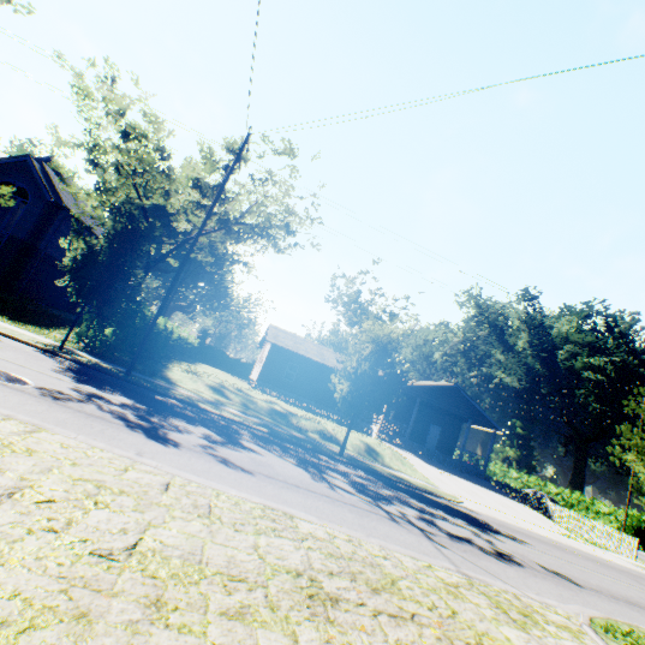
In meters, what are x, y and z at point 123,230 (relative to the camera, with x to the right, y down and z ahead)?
(-8.19, -3.82, 15.71)

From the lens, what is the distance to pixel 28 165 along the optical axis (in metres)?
25.8

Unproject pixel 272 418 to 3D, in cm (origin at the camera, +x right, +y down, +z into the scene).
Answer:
(-275, 522, 2139)

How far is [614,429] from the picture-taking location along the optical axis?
60.7 meters

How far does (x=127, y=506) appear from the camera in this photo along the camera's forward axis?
4.54 m

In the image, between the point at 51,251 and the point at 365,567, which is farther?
the point at 51,251

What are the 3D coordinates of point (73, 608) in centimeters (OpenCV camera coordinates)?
(-166, 190, 269)

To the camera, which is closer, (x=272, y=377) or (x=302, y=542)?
(x=302, y=542)

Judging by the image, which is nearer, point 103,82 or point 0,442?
point 0,442

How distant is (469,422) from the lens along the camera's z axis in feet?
108

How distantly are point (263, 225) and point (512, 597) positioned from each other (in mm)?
23628

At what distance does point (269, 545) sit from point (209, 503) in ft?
3.72

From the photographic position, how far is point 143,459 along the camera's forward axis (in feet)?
21.2

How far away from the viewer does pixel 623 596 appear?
11.4 m

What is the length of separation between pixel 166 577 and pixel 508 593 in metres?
6.43

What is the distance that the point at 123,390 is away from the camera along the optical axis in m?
12.3

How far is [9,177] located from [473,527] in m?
33.1

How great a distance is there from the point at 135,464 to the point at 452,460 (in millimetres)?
30793

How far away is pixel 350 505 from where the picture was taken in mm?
9069

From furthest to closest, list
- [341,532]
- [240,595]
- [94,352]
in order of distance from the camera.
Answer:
1. [94,352]
2. [341,532]
3. [240,595]

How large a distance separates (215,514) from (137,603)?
2.26 meters

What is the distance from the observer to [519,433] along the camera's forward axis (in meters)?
71.7

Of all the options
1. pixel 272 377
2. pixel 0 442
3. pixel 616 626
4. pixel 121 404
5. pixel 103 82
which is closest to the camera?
pixel 0 442
